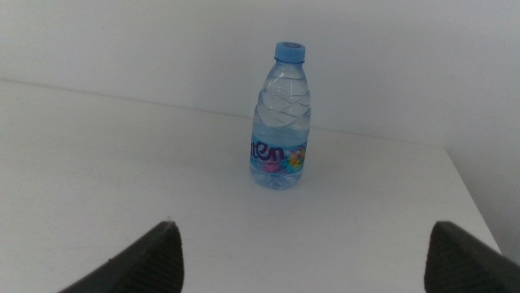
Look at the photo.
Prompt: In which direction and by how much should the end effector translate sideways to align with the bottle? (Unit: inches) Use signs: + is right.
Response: -0.4

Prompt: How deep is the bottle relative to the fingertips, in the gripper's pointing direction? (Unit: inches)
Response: 12.2

